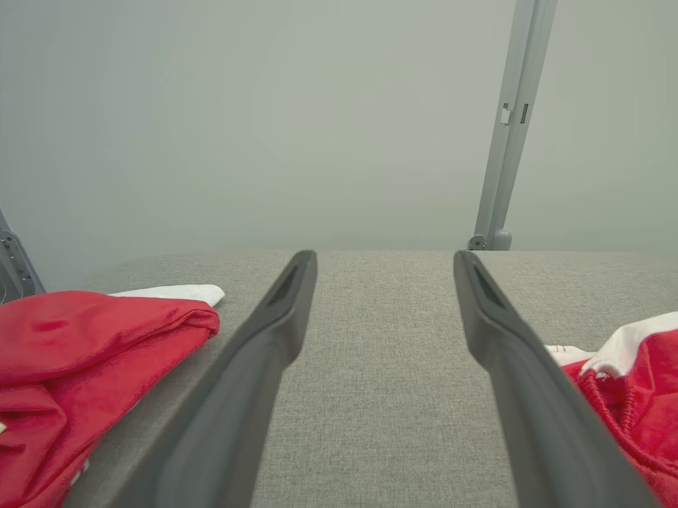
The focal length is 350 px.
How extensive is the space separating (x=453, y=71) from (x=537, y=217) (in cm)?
34.8

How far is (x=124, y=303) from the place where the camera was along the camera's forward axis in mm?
250

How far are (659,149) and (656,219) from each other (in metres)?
0.16

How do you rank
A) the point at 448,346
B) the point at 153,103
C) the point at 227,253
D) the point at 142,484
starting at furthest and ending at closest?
the point at 153,103 → the point at 227,253 → the point at 448,346 → the point at 142,484

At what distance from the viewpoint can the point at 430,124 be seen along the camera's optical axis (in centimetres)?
58.9

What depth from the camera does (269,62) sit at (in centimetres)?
55.8

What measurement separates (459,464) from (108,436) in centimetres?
20.9

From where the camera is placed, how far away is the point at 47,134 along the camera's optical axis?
2.089ft

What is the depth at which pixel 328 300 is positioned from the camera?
1.052 ft

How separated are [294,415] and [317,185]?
1.624 ft

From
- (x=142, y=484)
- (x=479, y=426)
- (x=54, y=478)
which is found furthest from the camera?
(x=479, y=426)

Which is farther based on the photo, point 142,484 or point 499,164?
point 499,164

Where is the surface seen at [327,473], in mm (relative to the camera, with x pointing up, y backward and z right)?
(-120, -192, -6)

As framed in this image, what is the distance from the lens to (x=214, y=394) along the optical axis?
65 mm

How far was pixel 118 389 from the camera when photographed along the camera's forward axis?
0.682 ft

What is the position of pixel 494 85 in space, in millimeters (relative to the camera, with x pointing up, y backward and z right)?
(288, -551, 264)

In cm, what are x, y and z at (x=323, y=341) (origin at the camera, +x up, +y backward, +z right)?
(-6.8, -27.4, -1.2)

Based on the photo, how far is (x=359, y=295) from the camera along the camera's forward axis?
324 millimetres

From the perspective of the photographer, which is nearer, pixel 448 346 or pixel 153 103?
pixel 448 346

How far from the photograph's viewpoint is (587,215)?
2.199ft

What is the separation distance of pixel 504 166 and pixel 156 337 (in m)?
0.63

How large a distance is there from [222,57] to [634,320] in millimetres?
648

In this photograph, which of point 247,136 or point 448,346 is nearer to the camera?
point 448,346
